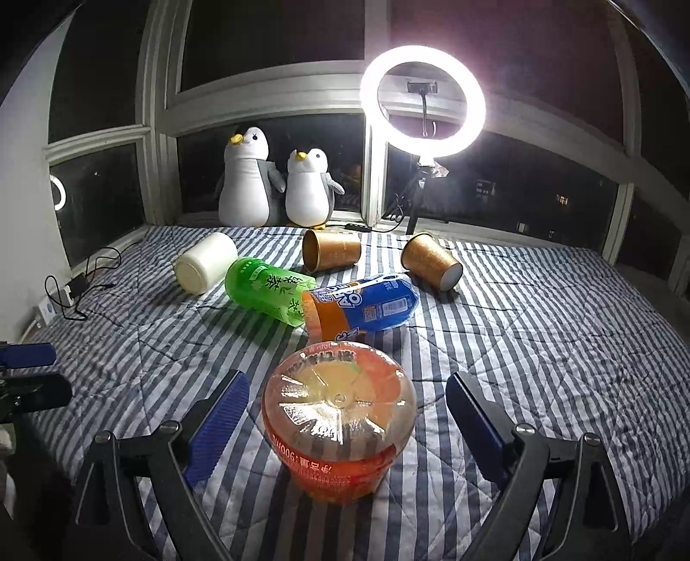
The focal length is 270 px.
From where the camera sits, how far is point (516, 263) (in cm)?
50.7

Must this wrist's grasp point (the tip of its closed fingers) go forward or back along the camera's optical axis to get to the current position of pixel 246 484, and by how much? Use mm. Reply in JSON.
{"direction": "forward", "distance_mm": 30}

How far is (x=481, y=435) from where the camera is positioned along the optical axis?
0.249ft

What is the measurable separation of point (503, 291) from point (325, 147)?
0.580 m

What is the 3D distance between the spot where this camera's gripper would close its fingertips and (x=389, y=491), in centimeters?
11.8

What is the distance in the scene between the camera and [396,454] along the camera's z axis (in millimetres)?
118

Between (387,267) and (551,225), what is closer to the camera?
(387,267)

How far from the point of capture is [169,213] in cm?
76.4

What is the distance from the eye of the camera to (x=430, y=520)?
137 millimetres

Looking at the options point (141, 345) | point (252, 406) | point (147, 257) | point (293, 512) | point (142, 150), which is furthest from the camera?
point (142, 150)

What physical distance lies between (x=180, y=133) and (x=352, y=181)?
1.995 ft

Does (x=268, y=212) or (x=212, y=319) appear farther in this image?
(x=268, y=212)

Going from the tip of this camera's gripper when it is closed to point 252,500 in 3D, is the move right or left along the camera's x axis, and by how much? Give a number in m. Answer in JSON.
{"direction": "left", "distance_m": 0.072}

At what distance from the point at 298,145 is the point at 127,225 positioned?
639 millimetres

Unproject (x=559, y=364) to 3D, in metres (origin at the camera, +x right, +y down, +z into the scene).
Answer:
(0.282, 0.087, 0.262)

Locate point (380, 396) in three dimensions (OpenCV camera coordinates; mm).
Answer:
(18, 50, 130)

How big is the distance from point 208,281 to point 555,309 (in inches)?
22.96

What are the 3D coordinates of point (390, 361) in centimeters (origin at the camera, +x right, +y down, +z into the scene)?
(2.5, 3.6, 15.0)

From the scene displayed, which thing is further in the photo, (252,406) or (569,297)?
(569,297)

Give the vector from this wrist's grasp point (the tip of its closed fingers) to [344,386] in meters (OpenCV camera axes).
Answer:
(-0.002, 0.009, 0.005)

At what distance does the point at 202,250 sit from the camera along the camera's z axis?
14.61 inches

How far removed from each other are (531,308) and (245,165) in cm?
69.7

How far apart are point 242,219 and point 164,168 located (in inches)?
16.96

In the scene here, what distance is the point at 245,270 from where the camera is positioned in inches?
12.86

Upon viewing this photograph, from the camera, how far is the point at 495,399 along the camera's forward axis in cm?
23.0

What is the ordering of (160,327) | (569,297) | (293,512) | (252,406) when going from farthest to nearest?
(569,297) > (160,327) > (252,406) > (293,512)

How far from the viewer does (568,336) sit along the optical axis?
0.302 metres
